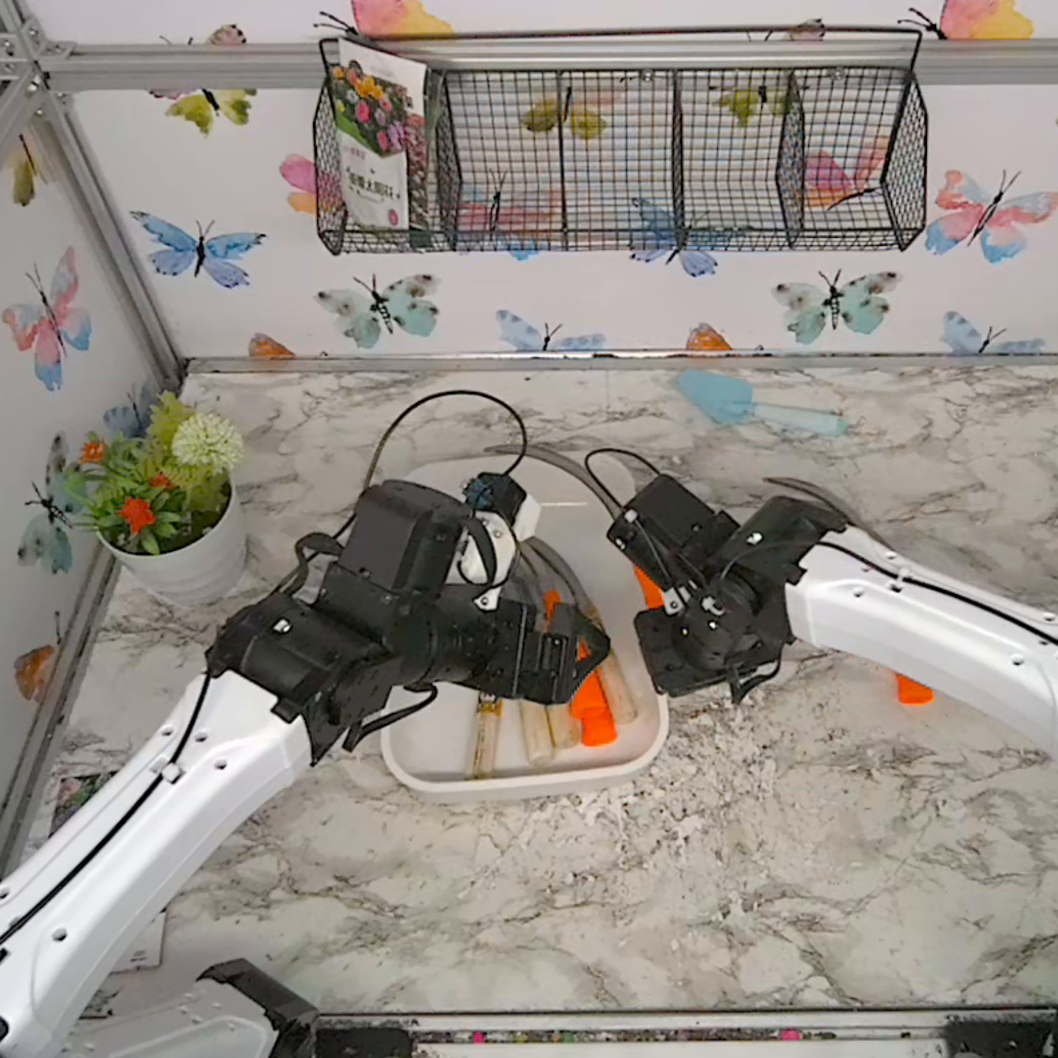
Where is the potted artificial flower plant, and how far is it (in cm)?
(163, 507), 91.6 cm
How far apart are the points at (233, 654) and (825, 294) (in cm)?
88.9
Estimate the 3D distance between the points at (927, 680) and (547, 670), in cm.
24.6
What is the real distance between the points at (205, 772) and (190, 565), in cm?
49.2
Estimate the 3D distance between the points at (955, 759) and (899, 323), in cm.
54.6
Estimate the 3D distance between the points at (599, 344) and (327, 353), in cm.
34.3
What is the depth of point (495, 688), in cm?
67.2
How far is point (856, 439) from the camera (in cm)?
116.2
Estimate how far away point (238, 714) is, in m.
0.504
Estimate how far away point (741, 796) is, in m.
0.897
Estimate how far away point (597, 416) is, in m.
1.185
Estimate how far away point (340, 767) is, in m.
0.919
